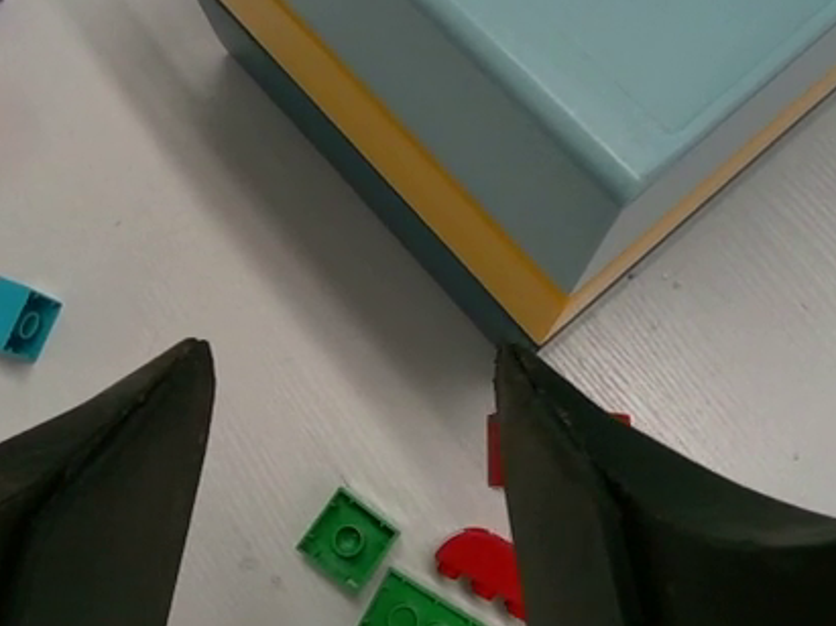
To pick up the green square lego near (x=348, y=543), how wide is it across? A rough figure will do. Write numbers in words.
Three centimetres.
